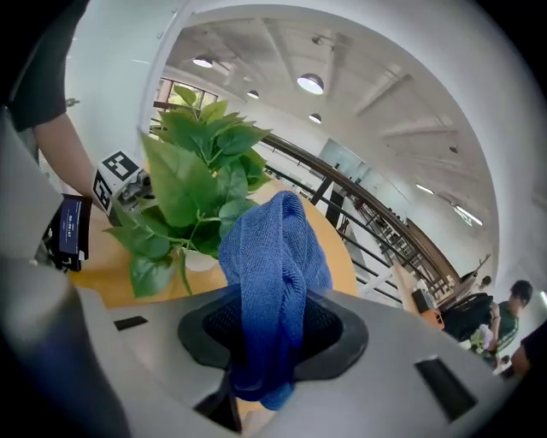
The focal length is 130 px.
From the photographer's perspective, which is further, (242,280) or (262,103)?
(262,103)

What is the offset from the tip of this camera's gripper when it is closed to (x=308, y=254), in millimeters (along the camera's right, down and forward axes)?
(37, -24, 1)

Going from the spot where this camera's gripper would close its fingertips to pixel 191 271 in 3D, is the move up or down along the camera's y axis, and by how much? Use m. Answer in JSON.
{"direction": "down", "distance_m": 0.050}

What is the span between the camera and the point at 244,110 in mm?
4130

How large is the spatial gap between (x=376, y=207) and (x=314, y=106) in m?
4.536

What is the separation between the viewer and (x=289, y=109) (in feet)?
12.401

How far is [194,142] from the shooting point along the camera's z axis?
0.439 feet

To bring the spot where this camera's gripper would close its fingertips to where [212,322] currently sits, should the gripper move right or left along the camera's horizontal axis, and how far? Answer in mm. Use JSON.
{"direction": "left", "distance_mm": 27}

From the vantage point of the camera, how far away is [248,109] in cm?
407.2

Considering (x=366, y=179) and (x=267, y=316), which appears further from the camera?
(x=366, y=179)

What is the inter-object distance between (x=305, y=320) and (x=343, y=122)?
5286 mm

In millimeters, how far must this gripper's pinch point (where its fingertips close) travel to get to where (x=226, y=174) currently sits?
132

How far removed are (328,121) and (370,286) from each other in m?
4.900

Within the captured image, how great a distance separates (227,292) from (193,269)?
0.203 m

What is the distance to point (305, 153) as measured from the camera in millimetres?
859

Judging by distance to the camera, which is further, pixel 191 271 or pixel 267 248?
pixel 191 271

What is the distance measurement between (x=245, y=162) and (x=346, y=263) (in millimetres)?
532

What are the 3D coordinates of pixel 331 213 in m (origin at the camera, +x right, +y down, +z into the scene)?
(1.977, -0.237, 4.233)

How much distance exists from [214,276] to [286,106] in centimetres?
547.9

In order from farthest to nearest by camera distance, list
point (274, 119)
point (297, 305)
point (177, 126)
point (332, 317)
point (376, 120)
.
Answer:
point (274, 119) > point (376, 120) > point (177, 126) > point (297, 305) > point (332, 317)

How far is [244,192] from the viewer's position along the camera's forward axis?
0.163 metres

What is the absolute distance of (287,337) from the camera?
7.5cm

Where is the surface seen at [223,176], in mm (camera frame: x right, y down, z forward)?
(-63, -55, 151)

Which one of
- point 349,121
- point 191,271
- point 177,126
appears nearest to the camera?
point 177,126

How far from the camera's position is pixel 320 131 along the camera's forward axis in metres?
3.997

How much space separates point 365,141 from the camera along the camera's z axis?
3533mm

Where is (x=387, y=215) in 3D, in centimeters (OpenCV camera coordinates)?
(93.8, -4.3, 86.4)
